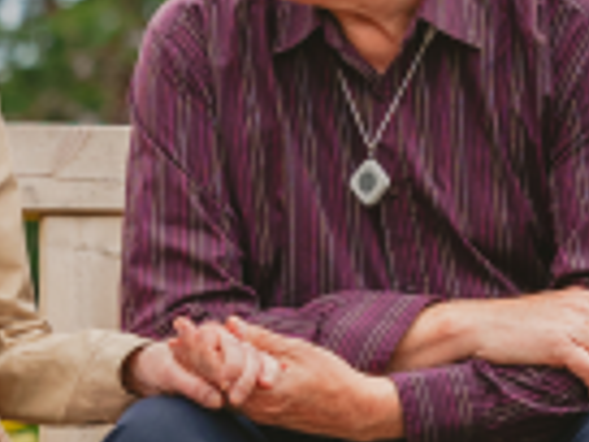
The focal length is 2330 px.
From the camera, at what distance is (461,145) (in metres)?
2.72

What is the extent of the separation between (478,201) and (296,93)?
9.7 inches

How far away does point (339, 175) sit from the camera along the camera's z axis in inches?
107

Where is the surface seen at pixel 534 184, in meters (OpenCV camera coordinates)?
(0.28, -0.04, 2.75)

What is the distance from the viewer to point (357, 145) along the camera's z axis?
2.73 meters

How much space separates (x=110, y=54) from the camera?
35.9 feet

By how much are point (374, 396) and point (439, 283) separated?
28cm

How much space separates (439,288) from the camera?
2.72 metres

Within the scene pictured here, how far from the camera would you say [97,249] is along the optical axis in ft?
10.5

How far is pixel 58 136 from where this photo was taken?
10.5ft

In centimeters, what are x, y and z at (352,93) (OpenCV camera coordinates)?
(7, -15, 274)

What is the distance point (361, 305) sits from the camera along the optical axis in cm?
262

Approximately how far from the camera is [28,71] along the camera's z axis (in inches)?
586

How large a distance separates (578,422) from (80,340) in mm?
586

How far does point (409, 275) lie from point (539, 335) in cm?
26

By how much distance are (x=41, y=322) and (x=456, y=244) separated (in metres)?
0.51

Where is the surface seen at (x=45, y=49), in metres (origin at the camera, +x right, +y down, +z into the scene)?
(-1.61, -1.11, 15.05)
